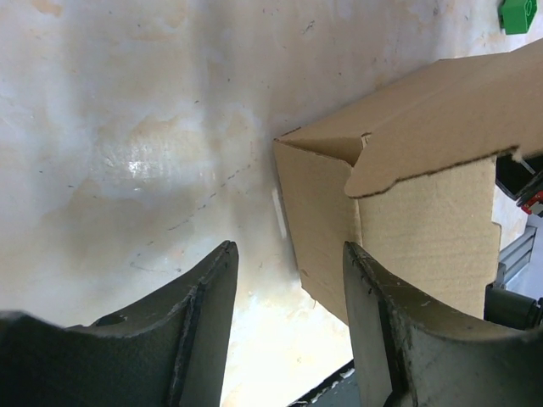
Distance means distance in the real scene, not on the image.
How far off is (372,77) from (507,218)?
1.380ft

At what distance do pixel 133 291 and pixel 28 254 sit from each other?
0.041 metres

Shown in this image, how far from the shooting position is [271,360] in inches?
8.55

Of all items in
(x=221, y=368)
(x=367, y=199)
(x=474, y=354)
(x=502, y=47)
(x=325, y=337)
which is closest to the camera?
(x=474, y=354)

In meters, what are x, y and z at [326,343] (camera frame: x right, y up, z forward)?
(0.039, -0.098, 0.254)

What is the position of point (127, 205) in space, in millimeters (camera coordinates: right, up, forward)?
(-54, -1, 140)

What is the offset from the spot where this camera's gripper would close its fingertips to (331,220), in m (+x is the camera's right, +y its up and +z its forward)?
(0.018, 0.012, 0.007)

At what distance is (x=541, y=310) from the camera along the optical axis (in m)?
0.416

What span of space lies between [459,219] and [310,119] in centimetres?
9.1

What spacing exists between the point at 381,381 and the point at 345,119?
0.125m

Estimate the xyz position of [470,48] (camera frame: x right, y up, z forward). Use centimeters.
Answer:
(17.7, 13.8, 31.5)

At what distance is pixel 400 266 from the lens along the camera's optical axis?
0.148m

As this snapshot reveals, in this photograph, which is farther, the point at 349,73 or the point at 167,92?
the point at 349,73

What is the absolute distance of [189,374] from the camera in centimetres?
7.9

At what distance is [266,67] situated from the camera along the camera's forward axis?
170mm

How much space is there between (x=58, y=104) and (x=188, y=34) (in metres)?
0.054

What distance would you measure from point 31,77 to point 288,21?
111mm

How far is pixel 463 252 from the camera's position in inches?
5.97

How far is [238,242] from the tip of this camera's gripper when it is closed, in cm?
3.9

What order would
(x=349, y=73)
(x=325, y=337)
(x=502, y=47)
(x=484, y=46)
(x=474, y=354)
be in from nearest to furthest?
1. (x=474, y=354)
2. (x=349, y=73)
3. (x=325, y=337)
4. (x=484, y=46)
5. (x=502, y=47)

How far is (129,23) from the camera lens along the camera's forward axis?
0.127 metres

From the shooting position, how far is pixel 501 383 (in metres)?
0.040

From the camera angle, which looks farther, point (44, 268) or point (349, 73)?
point (349, 73)

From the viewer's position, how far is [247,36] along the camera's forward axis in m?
0.159

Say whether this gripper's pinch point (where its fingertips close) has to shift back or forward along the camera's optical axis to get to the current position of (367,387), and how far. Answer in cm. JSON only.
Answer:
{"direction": "back", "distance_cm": 5.1}

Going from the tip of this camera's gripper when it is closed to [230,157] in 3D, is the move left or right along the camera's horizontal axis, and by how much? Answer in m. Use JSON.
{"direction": "left", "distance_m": 0.026}

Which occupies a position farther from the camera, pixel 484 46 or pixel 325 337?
pixel 484 46
